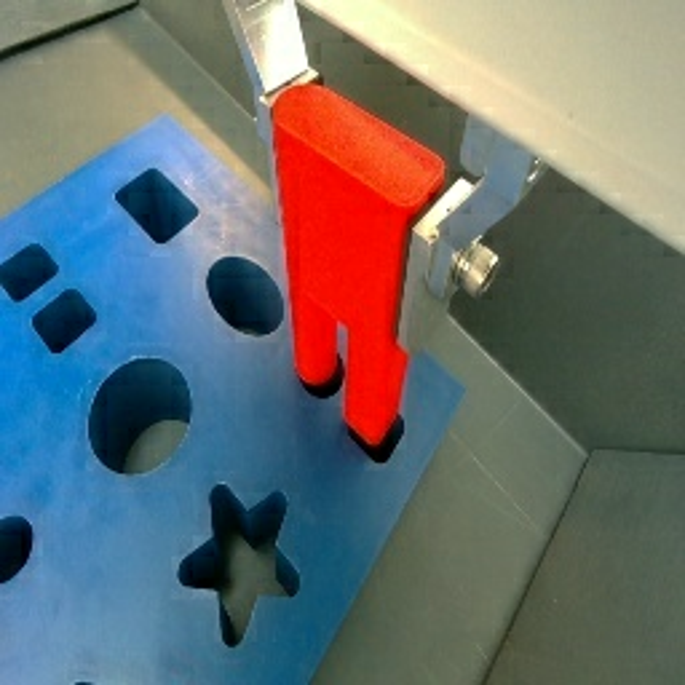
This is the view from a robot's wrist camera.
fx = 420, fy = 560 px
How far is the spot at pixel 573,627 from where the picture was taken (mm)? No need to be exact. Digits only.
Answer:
189
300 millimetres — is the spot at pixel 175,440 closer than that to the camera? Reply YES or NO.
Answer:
YES
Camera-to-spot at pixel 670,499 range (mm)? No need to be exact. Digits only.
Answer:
207
